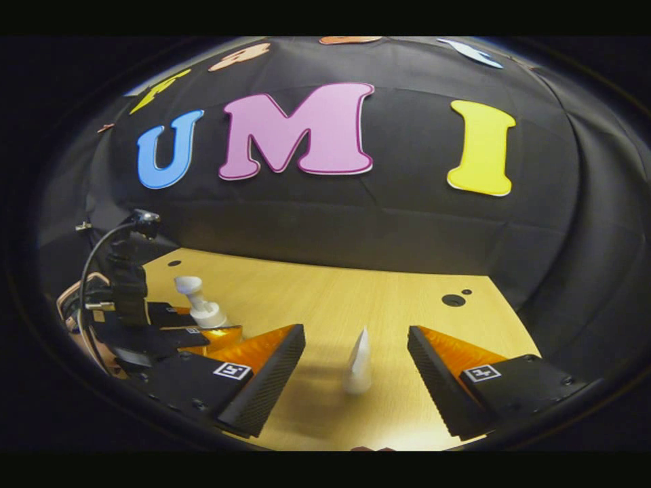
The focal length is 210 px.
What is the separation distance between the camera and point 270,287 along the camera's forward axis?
17.61 inches

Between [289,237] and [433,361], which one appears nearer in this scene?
[433,361]

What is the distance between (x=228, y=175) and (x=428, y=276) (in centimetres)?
60.8

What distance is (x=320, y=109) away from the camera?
13.36 inches

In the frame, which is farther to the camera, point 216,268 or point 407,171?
point 216,268

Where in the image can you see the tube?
(359, 363)

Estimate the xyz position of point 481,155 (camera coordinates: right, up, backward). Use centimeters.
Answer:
(32.5, 23.6, -30.2)

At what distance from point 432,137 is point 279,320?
50.9 cm

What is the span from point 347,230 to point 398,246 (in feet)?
0.43

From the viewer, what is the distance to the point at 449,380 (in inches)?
2.24

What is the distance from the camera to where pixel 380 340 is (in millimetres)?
286

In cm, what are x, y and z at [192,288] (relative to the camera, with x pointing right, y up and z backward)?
(-18.4, -6.1, -22.5)

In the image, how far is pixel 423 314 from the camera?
340mm

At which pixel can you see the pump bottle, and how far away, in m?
(199, 305), 0.232 m

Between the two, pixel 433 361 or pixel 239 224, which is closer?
pixel 433 361

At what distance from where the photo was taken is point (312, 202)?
18.37 inches

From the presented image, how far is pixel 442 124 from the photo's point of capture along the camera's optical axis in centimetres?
29.7

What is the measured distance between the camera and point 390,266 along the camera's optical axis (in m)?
0.51

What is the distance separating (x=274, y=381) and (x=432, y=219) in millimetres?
459
